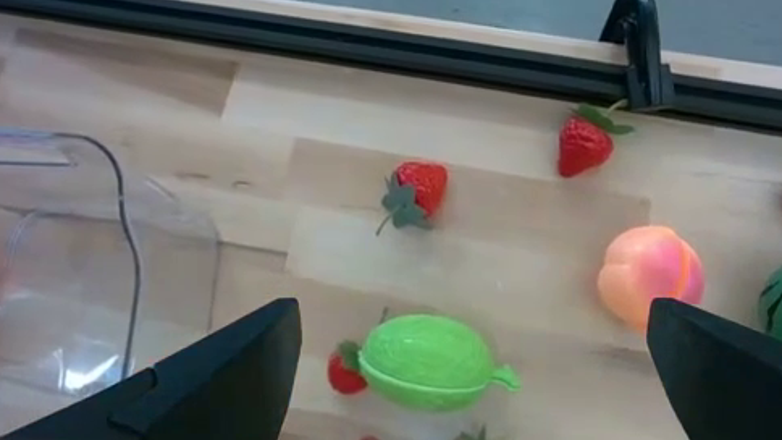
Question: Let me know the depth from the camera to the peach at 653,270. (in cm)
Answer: 26.1 centimetres

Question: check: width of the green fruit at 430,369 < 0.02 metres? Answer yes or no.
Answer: no

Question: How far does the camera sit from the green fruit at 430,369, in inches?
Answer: 10.4 inches

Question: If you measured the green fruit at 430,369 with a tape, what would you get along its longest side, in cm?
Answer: 7.0 centimetres

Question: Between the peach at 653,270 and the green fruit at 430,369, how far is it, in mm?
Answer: 121 millimetres

